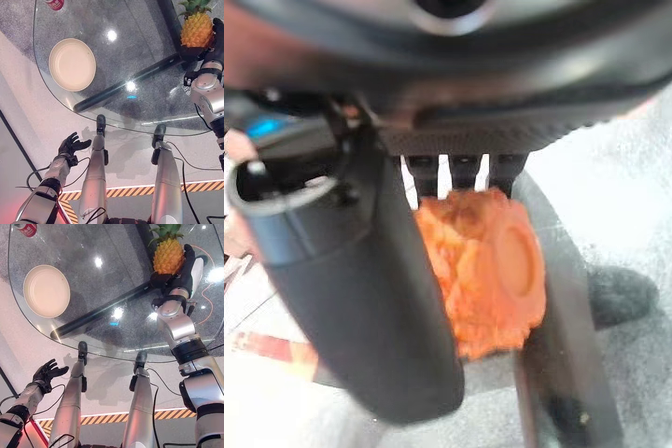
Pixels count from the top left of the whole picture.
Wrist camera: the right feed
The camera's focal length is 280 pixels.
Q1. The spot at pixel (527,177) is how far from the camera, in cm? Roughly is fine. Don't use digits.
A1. twenty-two centimetres

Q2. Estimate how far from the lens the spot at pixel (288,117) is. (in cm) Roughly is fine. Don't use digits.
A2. five centimetres

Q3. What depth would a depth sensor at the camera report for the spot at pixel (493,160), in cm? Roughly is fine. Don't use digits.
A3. twelve centimetres

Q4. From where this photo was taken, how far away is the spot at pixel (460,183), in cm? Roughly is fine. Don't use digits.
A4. thirteen centimetres

